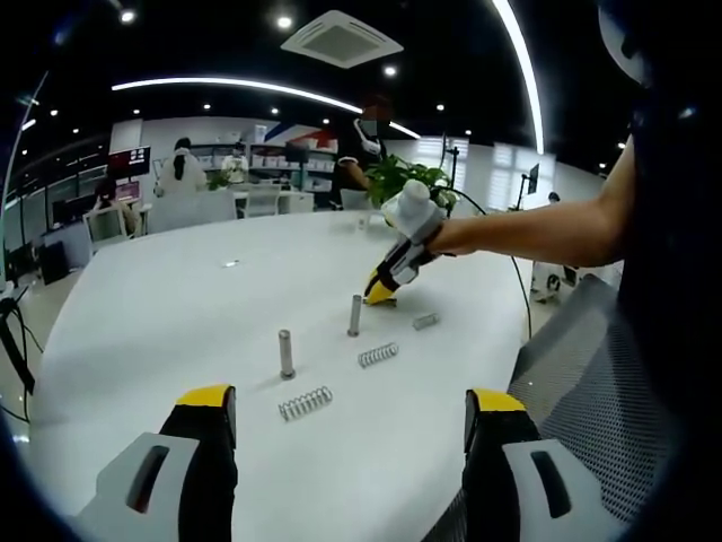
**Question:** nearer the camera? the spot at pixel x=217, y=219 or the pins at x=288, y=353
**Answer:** the pins at x=288, y=353

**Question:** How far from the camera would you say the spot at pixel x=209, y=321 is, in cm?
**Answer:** ~30.2 centimetres

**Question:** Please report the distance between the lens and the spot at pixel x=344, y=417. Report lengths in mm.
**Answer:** ~197 millimetres

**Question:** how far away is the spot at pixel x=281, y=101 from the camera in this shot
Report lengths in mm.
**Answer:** ~3769 millimetres

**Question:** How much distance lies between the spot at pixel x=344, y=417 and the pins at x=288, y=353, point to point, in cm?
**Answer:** ~8.3 centimetres

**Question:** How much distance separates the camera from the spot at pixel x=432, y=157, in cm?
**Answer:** ~463.1 centimetres

